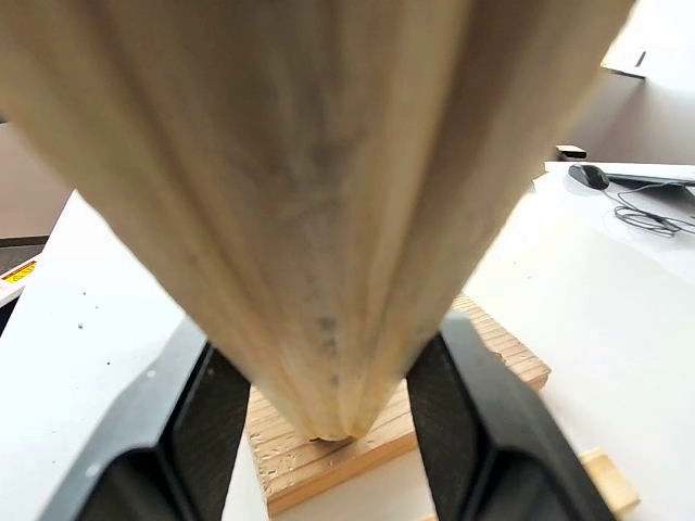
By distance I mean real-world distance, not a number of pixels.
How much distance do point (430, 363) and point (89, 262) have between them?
0.36 meters

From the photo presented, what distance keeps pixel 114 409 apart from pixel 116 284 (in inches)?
11.53

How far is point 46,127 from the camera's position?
0.04 metres

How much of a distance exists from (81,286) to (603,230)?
0.71 metres

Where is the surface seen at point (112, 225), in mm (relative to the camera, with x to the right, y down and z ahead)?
(-31, -8, 46)

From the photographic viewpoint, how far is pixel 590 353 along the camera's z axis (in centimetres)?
31.2

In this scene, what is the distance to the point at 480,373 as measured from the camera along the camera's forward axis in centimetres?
6.3

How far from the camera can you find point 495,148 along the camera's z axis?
4.2 cm

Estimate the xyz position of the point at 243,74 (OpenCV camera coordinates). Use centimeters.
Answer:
(-1.1, -2.3, 3.7)

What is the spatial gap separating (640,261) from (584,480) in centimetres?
58.1

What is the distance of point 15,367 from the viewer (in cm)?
22.8

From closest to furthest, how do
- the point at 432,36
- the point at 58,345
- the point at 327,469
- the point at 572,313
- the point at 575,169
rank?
the point at 432,36, the point at 327,469, the point at 58,345, the point at 572,313, the point at 575,169

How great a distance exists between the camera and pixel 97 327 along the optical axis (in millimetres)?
264

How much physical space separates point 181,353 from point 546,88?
74mm

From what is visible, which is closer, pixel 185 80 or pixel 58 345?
pixel 185 80

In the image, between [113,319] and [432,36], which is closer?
[432,36]

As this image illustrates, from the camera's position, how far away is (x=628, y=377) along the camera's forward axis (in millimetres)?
294

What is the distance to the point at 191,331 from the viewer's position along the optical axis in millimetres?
74

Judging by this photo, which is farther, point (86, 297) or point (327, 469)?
point (86, 297)

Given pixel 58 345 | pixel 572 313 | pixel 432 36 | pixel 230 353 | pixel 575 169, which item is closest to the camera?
pixel 432 36

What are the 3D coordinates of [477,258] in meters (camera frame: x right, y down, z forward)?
(0.024, -0.004, 0.056)

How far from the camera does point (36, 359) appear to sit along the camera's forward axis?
234mm

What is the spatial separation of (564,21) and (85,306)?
343mm
